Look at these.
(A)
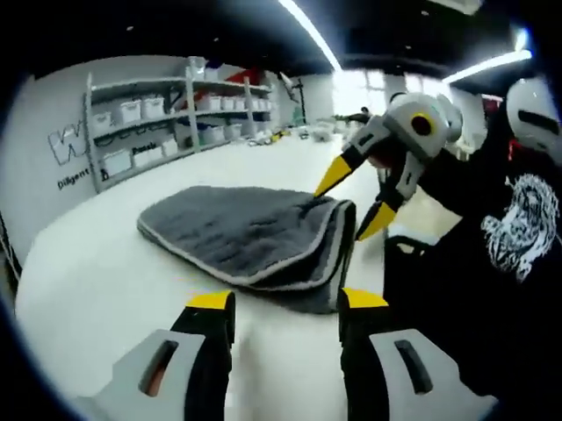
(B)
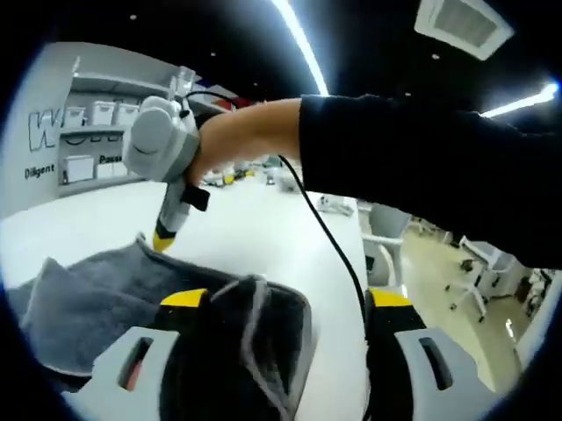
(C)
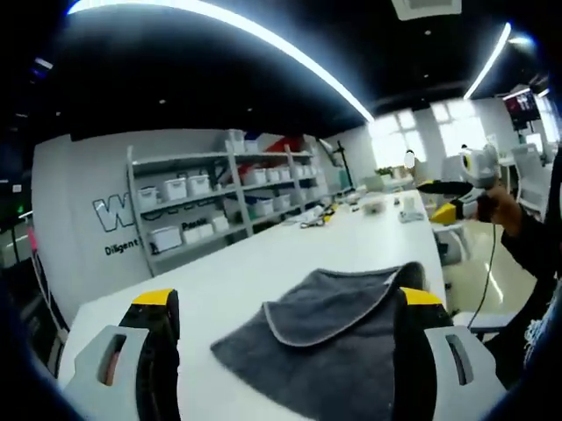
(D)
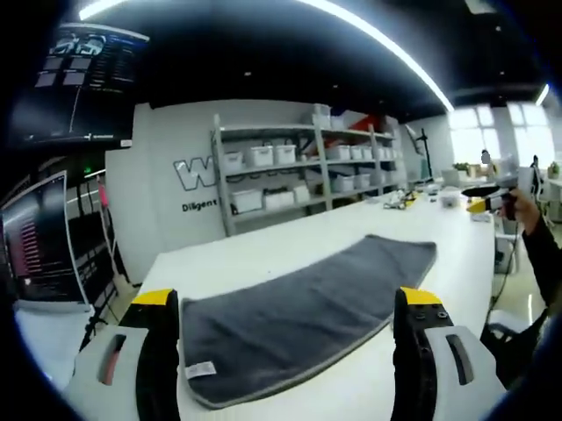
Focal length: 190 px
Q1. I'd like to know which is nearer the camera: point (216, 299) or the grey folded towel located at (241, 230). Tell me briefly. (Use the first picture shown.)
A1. Point (216, 299), I think.

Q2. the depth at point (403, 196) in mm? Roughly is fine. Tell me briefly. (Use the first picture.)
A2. Estimated at 174 millimeters.

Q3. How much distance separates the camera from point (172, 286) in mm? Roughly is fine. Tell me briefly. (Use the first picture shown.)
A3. Somewhere near 161 millimeters.

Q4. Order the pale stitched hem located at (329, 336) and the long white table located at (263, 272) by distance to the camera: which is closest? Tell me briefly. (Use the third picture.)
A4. Closer: the pale stitched hem

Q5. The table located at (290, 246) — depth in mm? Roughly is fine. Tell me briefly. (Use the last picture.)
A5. 790 millimeters.

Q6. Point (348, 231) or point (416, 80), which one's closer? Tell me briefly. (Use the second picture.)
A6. That would be point (348, 231).

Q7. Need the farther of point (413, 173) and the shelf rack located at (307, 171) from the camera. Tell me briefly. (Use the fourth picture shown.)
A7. Point (413, 173) sits farther back.

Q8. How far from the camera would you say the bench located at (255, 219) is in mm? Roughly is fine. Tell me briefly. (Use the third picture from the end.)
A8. I'd estimate 467 millimeters.

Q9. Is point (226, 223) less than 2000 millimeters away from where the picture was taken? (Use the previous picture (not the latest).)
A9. No.

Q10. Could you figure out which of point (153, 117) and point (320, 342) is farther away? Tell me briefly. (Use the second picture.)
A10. Probably point (320, 342).

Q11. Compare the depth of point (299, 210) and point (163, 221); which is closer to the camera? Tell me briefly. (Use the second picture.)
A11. Point (163, 221).

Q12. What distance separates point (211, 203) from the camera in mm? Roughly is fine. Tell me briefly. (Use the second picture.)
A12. Close to 567 millimeters.

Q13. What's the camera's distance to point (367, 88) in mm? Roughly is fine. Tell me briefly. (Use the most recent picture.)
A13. Looks like 2935 millimeters.

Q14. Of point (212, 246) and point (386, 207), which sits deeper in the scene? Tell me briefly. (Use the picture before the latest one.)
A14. Farther: point (212, 246)

